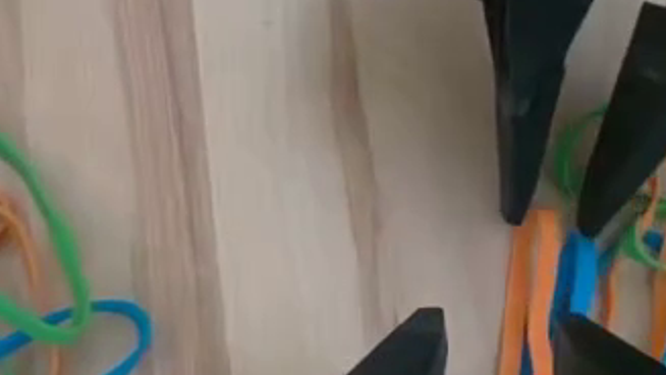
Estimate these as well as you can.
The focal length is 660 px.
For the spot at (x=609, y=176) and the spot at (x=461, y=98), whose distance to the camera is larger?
the spot at (x=461, y=98)
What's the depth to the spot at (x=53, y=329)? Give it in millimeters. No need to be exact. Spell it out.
one hundred seventy-two millimetres
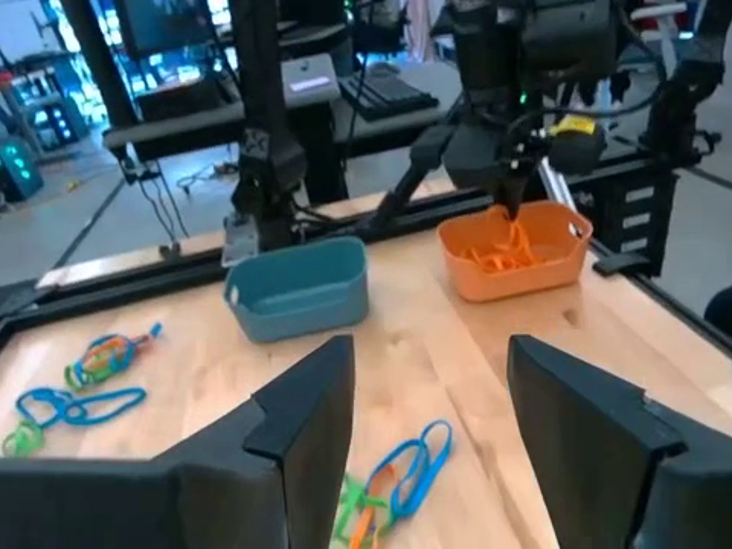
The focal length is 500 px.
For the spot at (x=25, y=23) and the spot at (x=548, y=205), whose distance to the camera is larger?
the spot at (x=25, y=23)
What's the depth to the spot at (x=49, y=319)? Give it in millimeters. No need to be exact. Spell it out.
six hundred fifty-seven millimetres
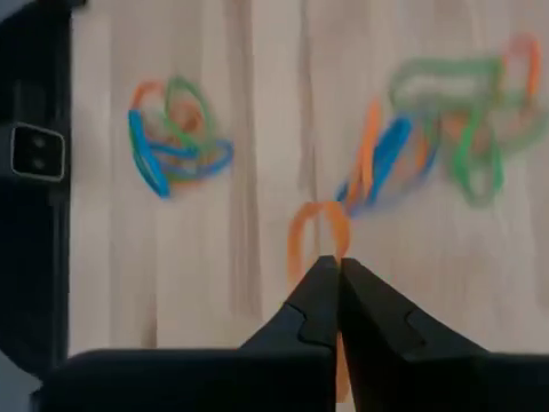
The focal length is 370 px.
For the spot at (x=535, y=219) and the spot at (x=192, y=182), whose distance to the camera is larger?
the spot at (x=192, y=182)
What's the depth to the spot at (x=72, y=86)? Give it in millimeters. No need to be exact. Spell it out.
three hundred sixty-four millimetres
